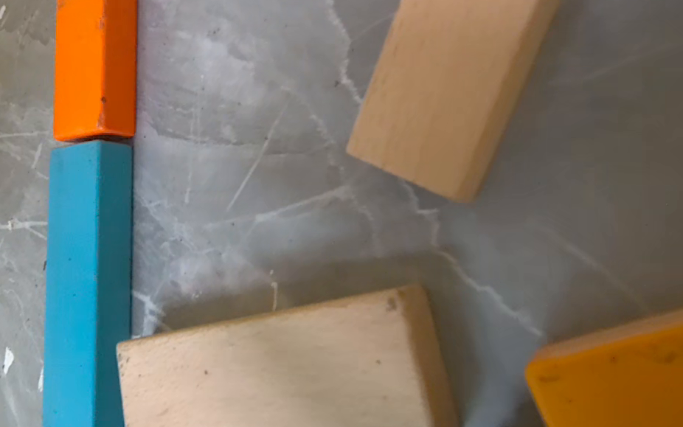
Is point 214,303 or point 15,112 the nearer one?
point 214,303

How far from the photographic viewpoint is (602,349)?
3.53 inches

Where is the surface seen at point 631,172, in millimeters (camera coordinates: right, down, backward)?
(50, -7, -104)

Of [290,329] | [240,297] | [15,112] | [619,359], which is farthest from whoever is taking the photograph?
[15,112]

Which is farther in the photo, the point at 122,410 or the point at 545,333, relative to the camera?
the point at 122,410

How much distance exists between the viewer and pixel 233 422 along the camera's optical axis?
0.393 feet

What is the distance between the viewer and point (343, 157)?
0.13 meters

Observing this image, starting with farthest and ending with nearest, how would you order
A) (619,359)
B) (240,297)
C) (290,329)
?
(240,297)
(290,329)
(619,359)

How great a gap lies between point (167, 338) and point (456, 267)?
0.07 meters

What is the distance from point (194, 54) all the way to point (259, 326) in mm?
81

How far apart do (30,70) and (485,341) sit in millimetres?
195

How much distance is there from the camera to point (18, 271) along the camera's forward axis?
0.615 ft

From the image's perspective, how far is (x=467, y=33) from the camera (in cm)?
9.8

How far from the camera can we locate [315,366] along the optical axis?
4.36 inches

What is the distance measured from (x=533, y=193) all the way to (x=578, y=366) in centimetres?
3.3

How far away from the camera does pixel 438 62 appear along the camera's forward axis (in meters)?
0.10

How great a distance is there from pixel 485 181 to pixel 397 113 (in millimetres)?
24

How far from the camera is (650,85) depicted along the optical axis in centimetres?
10.2

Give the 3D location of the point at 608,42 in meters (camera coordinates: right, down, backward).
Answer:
(0.048, -0.030, -0.105)

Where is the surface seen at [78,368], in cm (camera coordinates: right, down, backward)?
(-8.3, 4.6, -14.5)

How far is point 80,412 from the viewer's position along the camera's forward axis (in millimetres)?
144

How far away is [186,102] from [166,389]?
0.259ft

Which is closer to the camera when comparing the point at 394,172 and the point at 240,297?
the point at 394,172
